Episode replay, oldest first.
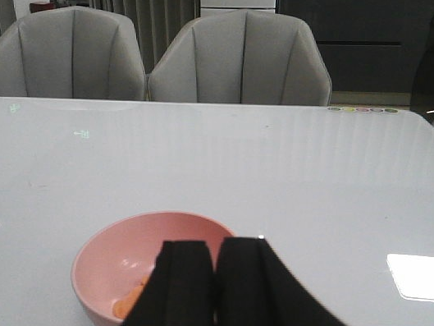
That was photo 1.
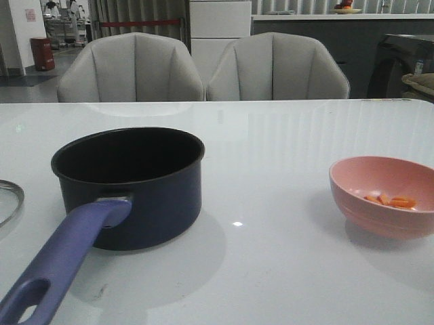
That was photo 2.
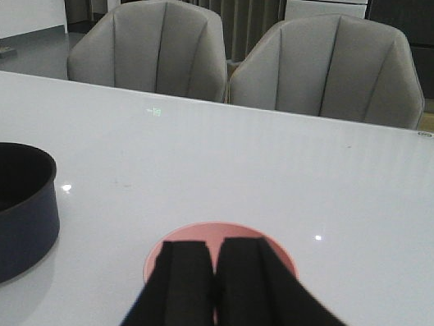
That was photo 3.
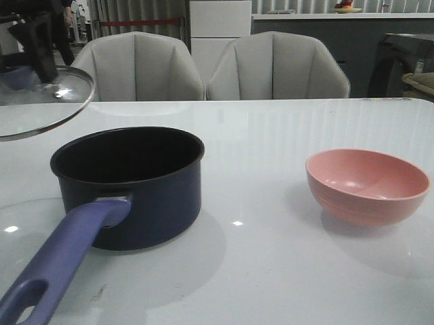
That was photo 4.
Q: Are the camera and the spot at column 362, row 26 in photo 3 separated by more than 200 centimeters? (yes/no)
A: no
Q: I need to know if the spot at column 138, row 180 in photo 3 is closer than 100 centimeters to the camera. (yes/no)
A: yes
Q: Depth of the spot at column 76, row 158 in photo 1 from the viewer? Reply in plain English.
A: 62.9 centimeters from the camera.
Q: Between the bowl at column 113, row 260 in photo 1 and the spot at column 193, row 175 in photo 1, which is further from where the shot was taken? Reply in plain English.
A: The spot at column 193, row 175 in photo 1, it's more distant.
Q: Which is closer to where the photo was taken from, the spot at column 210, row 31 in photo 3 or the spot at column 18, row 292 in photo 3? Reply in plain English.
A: The spot at column 18, row 292 in photo 3, by the look of it.
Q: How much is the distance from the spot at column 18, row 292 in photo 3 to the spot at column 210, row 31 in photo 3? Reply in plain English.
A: 91.0 centimeters
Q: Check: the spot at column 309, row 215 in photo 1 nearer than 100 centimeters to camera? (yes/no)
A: yes
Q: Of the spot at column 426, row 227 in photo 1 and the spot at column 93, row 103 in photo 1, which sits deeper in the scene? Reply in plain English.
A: The spot at column 93, row 103 in photo 1.
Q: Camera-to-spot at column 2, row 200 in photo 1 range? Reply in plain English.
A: Close to 51.8 centimeters.
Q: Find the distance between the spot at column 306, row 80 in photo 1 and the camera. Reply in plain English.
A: Roughly 104.7 centimeters from the viewpoint.
